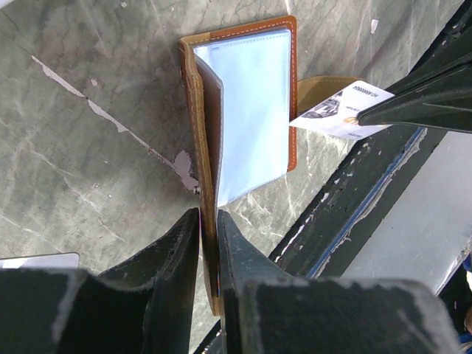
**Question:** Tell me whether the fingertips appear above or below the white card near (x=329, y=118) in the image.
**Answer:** below

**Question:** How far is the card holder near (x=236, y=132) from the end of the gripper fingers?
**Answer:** 0.058 metres

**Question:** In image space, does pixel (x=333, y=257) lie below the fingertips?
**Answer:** yes

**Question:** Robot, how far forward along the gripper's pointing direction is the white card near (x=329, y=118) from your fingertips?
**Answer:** 0.084 metres

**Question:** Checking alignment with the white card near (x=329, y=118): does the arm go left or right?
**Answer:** right

